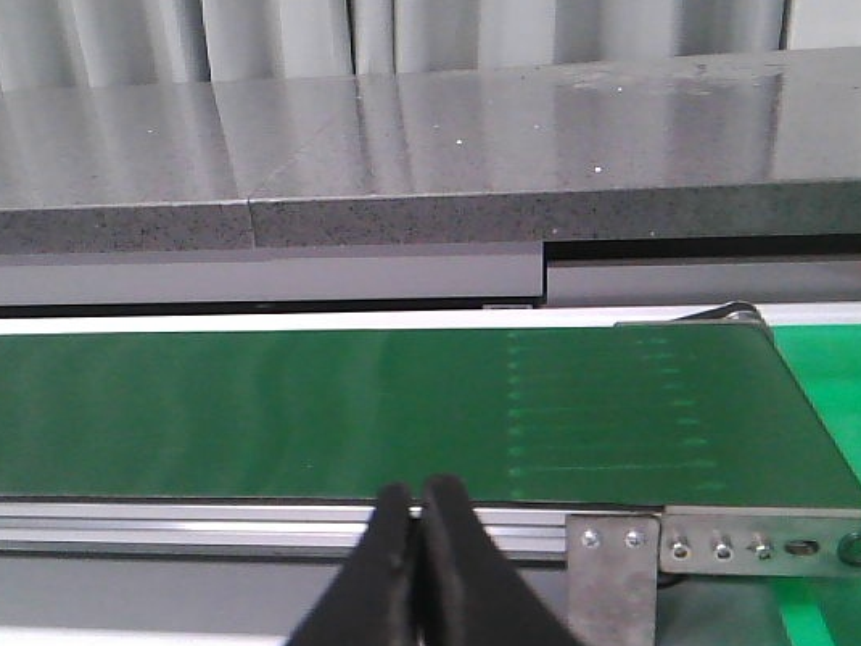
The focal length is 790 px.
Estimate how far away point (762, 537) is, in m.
0.275
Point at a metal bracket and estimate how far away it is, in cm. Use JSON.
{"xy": [612, 548], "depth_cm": 28.8}
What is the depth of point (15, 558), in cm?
39.0
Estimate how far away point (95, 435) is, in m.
0.361
